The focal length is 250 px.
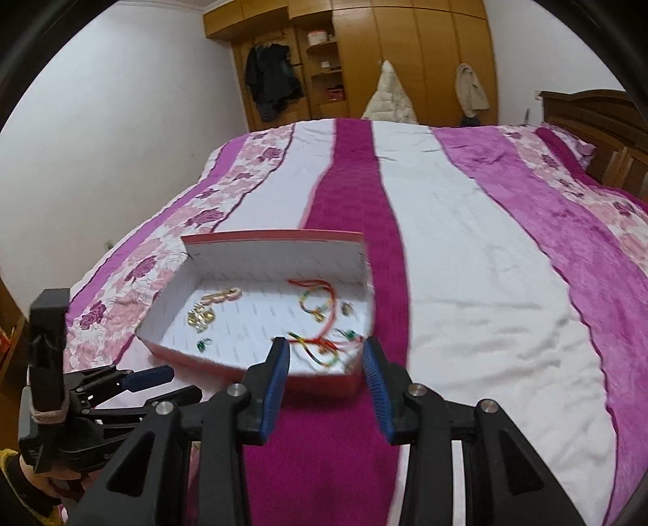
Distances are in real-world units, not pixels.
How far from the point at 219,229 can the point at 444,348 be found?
48.6 centimetres

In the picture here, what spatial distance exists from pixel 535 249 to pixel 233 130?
3.132m

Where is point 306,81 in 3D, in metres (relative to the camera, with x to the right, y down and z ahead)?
(-0.208, -2.338, 2.206)

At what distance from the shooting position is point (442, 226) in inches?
15.95

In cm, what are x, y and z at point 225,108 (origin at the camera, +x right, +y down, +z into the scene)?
(-115.6, -201.9, 222.4)

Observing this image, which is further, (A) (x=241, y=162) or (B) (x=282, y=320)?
(A) (x=241, y=162)

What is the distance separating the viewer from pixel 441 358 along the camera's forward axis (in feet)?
0.728

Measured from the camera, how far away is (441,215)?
43.7 cm

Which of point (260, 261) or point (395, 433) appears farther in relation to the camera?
point (260, 261)

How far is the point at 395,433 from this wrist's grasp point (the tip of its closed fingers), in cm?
6.9

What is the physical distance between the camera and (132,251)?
0.534m

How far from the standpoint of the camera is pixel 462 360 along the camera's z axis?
8.40 inches

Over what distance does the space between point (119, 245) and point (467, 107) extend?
9.064ft

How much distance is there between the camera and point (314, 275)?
337 millimetres

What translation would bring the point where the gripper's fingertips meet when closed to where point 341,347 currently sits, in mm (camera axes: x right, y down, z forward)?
(17, 34, 128)

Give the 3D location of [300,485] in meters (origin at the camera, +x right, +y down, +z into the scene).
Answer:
(-0.019, 0.168, 0.152)

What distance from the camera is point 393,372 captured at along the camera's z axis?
0.292ft

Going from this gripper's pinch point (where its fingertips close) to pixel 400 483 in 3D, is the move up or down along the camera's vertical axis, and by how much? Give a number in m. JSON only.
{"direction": "down", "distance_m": 0.124}

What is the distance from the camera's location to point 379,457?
0.163 meters

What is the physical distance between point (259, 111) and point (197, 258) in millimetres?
3041

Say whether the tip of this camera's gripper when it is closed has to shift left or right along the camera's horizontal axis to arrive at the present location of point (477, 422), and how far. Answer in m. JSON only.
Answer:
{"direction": "right", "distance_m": 0.049}

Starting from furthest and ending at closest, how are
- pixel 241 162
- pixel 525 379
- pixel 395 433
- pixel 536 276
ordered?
pixel 241 162 > pixel 536 276 > pixel 525 379 > pixel 395 433

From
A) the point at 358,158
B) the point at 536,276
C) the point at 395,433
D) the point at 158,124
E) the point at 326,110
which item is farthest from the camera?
the point at 326,110

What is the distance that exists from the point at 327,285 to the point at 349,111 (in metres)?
2.414

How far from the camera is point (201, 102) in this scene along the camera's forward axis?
183.1cm

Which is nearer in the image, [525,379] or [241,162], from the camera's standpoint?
[525,379]

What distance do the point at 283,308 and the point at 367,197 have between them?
0.353 m
